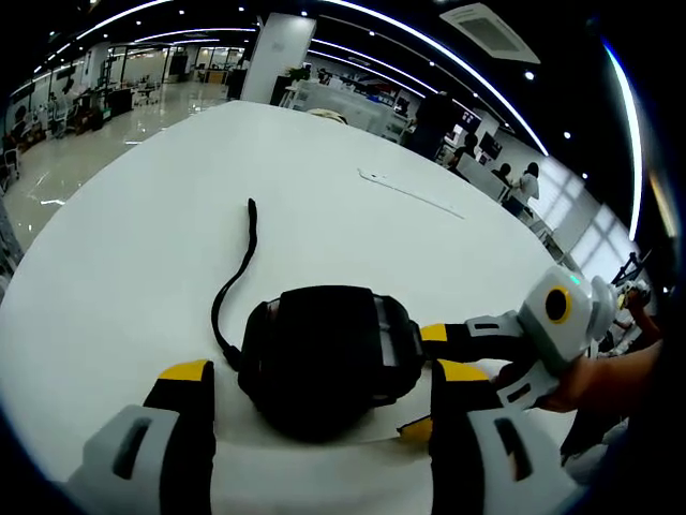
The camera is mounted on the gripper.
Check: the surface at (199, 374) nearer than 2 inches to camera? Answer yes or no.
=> No.
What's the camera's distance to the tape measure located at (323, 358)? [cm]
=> That's 7.1 centimetres.
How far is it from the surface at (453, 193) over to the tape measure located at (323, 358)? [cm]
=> Around 74.2 centimetres.
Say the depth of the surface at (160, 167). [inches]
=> I'd estimate 9.2 inches.
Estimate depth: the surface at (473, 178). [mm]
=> Roughly 1503 millimetres.
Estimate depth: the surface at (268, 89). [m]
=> Around 3.421 metres.
